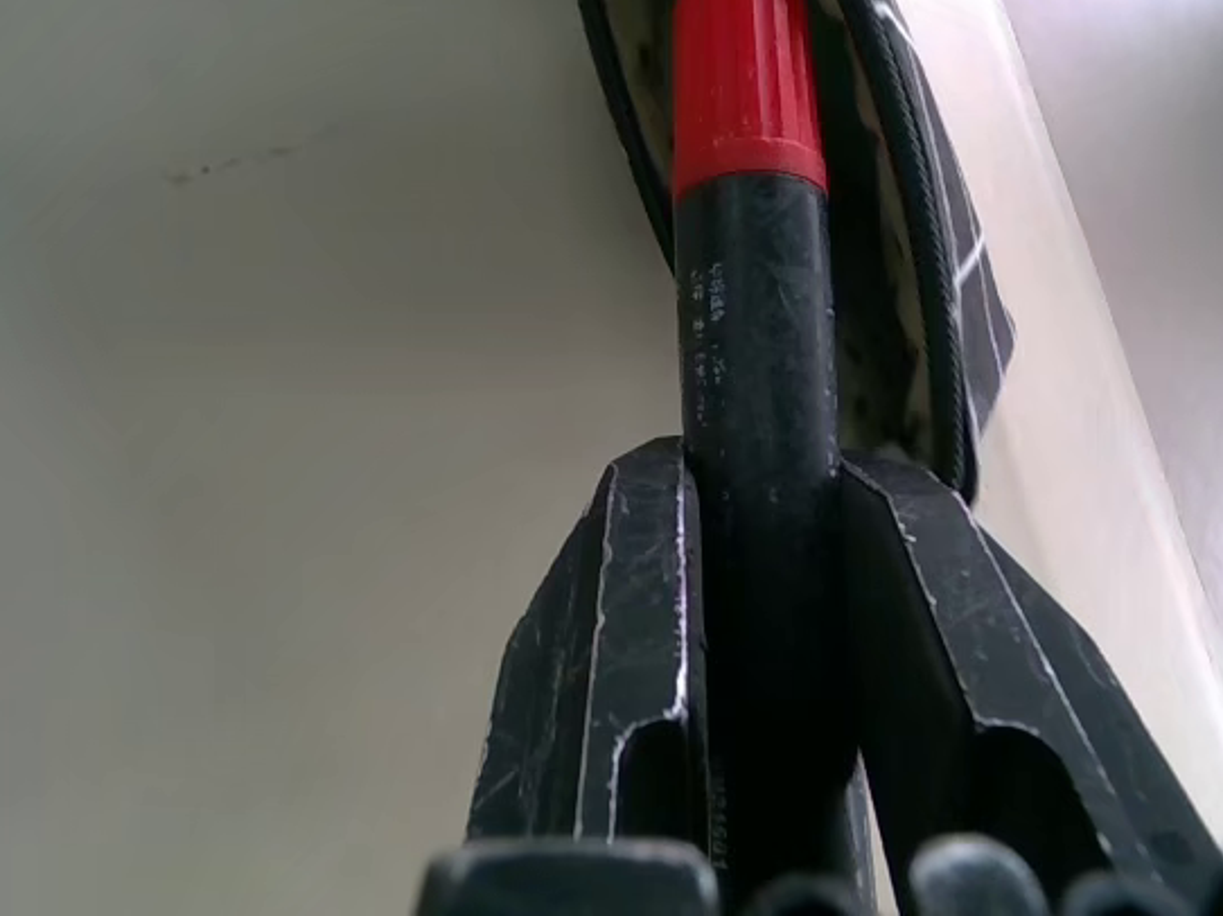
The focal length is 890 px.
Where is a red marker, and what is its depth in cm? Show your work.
Position in the image: (750, 240)
Opposite edges: (685, 427), (836, 420)
Span in the image = √((836 - 685)² + (427 - 420)²) = 151 px
Physical span ≈ 1.5 cm
Distance from the camera = focal length × physical span / span in the image = 890 × 1.5 / 151 = 8.8 cm
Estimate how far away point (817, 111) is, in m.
0.111
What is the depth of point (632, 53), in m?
0.130
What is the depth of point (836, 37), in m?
0.107
